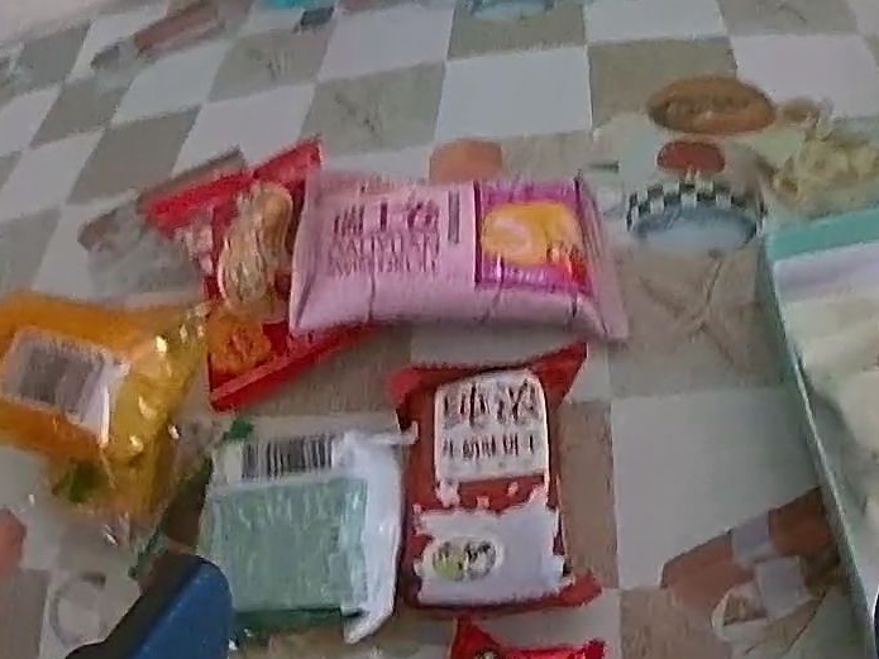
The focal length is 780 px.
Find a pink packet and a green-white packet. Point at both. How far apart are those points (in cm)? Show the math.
Pink packet: at (458, 253), depth ≈ 23.2 cm
Green-white packet: at (306, 519), depth ≈ 19.2 cm
Gap in the image plane ≈ 8.1 cm
Depth gap = 23.2 − 19.2 = 4.0 cm
Total distance = √(gap in the image plane² + depth gap²) = √(8.1² + 4.0²) = 9.0 cm
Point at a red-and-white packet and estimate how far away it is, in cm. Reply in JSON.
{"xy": [490, 481], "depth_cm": 20.3}
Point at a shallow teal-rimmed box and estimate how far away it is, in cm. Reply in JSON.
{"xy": [799, 329], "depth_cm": 22.6}
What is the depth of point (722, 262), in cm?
26.3
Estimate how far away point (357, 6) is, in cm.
39.0
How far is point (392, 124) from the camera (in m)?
0.33
